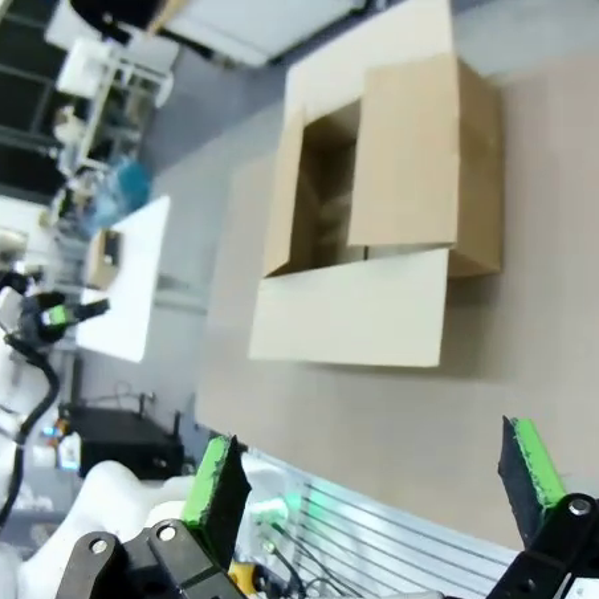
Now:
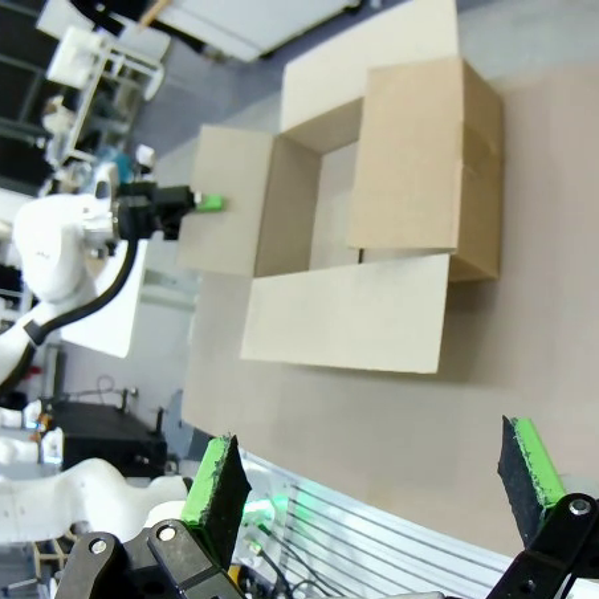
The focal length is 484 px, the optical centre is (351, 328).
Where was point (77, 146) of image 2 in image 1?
[89, 155]
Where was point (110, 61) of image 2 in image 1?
[120, 70]
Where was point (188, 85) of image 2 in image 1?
[198, 92]
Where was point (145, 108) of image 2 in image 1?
[156, 115]
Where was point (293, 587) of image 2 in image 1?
[306, 585]
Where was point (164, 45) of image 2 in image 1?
[173, 53]
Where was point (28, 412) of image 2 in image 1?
[45, 418]
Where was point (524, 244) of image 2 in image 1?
[525, 237]
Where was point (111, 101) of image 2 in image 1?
[123, 109]
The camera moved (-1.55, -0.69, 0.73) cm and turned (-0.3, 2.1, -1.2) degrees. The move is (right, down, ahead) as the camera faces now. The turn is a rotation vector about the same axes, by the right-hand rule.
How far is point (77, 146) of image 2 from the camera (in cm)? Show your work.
Same point in image 1: (89, 155)
Lens distortion: too large to triangulate
Depth by eye ≈ 429.9 cm
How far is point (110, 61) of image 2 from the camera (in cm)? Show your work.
Same point in image 1: (120, 70)
Lens distortion: too large to triangulate
Depth by eye ≈ 404.4 cm
